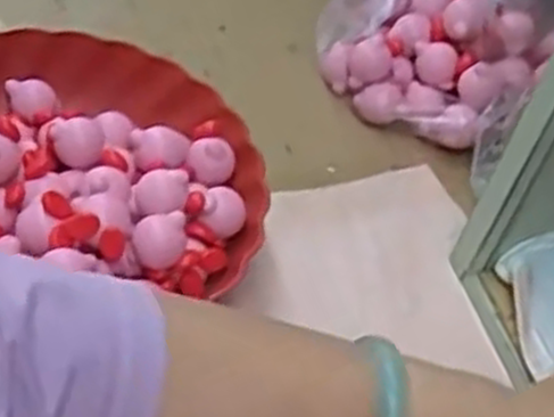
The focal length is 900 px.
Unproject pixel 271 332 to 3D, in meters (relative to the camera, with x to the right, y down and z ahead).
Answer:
(-0.002, 0.049, 0.353)

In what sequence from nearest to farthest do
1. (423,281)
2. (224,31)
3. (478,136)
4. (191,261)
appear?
(191,261)
(423,281)
(478,136)
(224,31)

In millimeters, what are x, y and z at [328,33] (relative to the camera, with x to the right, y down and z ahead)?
(35, -121, 637)

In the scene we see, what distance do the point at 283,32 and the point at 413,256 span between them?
22.7 cm

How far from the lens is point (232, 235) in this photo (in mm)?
511

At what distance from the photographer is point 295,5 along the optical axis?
712mm

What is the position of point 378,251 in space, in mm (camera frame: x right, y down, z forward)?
(63, 27, 567)

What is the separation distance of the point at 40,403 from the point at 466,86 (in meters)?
0.424

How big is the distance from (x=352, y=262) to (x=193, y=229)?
0.350ft

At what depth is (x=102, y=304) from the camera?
0.314m

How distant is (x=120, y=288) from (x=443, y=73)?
391 mm

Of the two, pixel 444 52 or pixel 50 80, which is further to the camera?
pixel 444 52

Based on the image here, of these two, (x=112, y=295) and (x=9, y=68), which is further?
(x=9, y=68)

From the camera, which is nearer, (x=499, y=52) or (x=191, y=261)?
(x=191, y=261)

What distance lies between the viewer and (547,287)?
0.529 meters

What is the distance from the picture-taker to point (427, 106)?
0.631 metres

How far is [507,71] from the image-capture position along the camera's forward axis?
2.122 feet

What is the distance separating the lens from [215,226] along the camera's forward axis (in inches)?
19.85

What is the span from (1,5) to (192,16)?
0.498 ft

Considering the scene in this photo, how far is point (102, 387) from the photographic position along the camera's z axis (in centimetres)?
29.8

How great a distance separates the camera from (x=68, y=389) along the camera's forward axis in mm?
290

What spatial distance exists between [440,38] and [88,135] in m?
0.264

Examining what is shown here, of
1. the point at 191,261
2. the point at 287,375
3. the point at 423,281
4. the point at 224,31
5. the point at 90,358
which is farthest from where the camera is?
the point at 224,31
